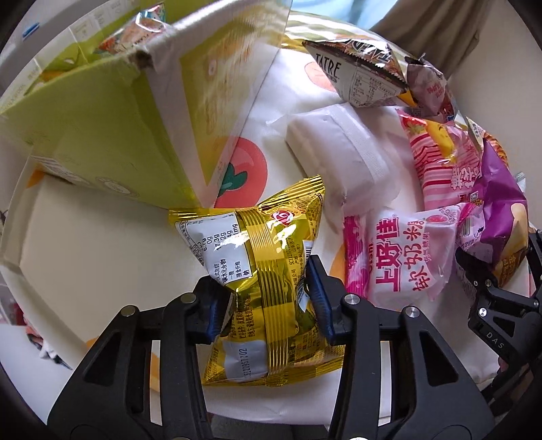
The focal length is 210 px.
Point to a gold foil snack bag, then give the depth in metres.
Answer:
[257,243], 0.086 metres

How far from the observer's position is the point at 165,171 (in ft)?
0.25

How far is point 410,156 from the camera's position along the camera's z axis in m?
0.18

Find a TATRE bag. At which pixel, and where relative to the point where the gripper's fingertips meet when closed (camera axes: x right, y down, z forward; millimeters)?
(359,77), offset (79, -150, 15)

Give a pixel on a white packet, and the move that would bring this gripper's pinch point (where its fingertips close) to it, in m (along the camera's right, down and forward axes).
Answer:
(339, 152), offset (0.046, -0.072, -0.001)

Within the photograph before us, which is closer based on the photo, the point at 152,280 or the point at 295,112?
the point at 152,280

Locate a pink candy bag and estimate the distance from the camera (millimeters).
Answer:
(400, 257), 112 millimeters

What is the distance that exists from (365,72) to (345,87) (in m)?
0.03

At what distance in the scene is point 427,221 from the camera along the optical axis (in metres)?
0.11

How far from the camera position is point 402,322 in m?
0.06

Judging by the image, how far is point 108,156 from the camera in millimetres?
69

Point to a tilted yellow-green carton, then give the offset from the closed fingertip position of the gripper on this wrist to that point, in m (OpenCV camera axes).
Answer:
(112, 135), offset (-0.055, -0.060, -0.076)

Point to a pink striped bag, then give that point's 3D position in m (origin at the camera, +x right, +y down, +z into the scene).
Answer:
(437, 162), at (0.144, -0.040, 0.134)

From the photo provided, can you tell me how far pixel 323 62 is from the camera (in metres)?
0.16

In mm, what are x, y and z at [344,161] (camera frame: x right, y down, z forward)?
(48, -30, 127)

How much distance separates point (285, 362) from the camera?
3.04 inches

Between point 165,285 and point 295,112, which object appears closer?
point 165,285

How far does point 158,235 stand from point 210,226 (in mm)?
63

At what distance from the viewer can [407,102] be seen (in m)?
0.17

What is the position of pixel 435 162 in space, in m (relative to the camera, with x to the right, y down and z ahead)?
(0.142, -0.039, 0.135)

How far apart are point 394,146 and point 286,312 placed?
0.19 metres

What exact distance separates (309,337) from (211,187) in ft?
0.32

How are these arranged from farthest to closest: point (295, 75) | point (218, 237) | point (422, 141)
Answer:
point (295, 75) > point (422, 141) > point (218, 237)
